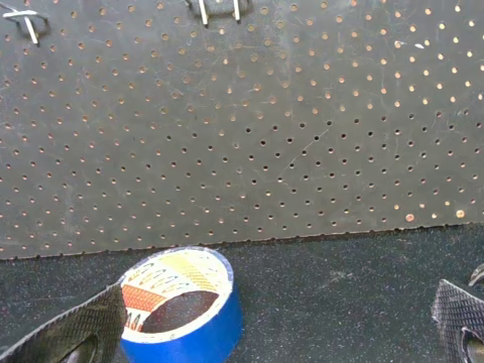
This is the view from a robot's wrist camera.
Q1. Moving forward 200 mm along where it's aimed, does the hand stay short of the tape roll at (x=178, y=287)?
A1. No.

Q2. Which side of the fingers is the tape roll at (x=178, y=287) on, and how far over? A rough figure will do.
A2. 4 in left.

